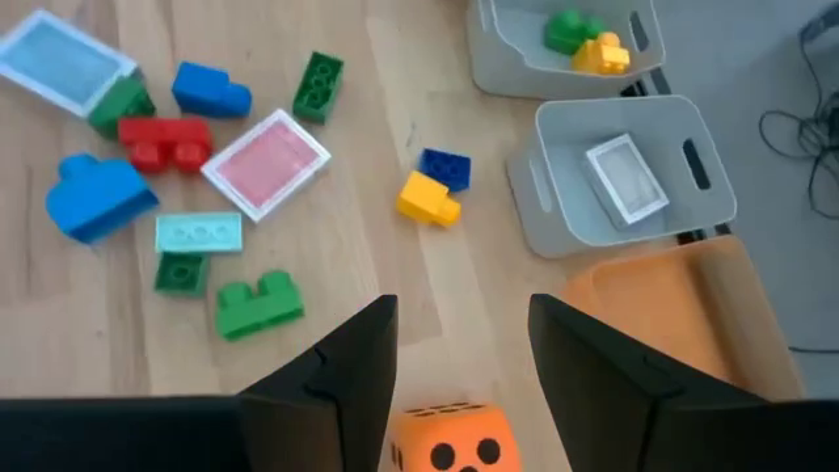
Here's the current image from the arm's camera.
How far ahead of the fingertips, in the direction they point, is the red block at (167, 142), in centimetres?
around 25.1 centimetres
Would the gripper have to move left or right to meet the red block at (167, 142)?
left
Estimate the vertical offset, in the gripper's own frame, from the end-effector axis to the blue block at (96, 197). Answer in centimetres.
down: 2.5 centimetres
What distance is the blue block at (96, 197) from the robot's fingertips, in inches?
around 13.0 inches
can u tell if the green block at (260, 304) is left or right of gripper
left
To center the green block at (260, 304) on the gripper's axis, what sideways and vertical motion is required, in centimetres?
left: 13.4 centimetres; down: 10.4 centimetres
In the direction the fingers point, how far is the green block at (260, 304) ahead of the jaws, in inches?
around 7.4 inches
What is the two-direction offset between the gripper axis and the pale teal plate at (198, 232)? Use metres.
left: 0.193 metres; down: 0.060 metres
